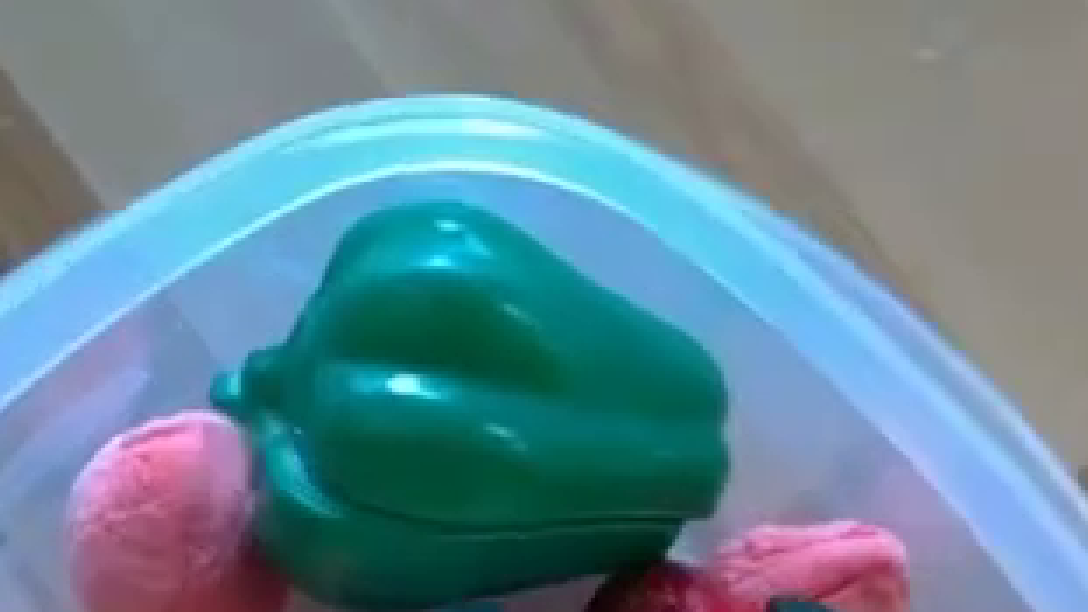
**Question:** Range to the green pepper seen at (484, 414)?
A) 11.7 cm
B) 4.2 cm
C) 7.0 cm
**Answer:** A)

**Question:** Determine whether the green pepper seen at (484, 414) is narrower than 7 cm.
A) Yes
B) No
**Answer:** A)

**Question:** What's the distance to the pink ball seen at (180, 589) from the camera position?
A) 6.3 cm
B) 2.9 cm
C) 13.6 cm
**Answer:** C)

